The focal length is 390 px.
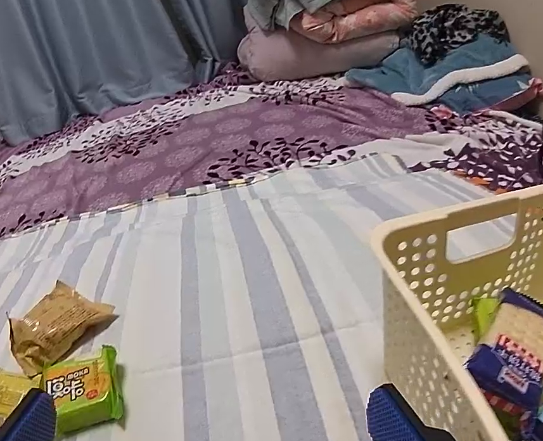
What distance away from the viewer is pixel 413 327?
18.3cm

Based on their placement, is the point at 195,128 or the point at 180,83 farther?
the point at 180,83

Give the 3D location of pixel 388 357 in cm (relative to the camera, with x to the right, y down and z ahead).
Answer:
(8.1, 8.8, 24.2)

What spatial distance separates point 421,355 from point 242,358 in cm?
14.8

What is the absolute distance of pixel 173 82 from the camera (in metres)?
1.423

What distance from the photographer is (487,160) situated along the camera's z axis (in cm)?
71.8

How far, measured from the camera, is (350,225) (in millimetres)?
435

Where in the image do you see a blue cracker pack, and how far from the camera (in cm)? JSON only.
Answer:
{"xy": [514, 349], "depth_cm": 17.1}

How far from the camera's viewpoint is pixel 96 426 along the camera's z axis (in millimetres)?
239

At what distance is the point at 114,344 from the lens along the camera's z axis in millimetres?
314

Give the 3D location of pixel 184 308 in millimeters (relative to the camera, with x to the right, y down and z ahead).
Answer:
(-80, 81, 348)

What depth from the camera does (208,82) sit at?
143.8 cm

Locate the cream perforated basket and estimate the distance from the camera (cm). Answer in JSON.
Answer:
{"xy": [416, 305], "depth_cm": 17.1}

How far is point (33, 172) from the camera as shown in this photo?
101.5 cm

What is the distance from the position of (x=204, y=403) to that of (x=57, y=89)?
148.8cm

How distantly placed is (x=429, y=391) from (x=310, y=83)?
123.4 centimetres

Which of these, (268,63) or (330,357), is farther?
(268,63)

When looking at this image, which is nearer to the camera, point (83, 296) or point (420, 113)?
point (83, 296)

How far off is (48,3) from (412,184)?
144.0 cm
